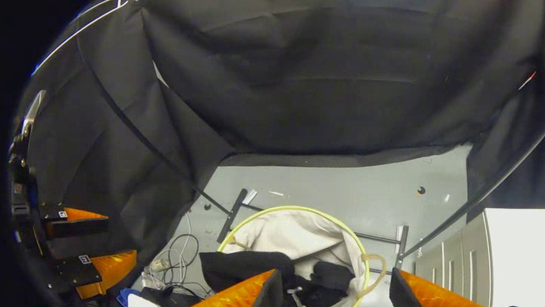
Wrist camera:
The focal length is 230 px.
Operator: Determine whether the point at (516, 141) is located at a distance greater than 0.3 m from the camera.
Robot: yes
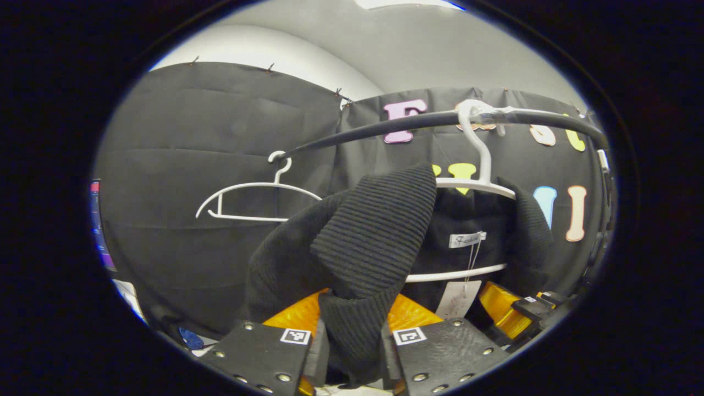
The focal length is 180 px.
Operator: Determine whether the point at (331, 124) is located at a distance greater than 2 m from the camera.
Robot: no
